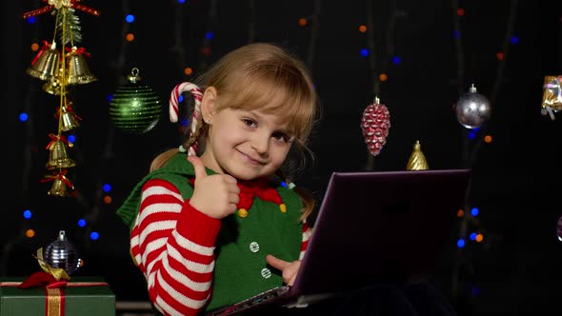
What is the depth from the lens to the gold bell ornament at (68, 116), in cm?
221.7
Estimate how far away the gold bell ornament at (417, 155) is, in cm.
224.0
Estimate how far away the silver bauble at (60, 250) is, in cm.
230.7
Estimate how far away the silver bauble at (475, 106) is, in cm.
245.1
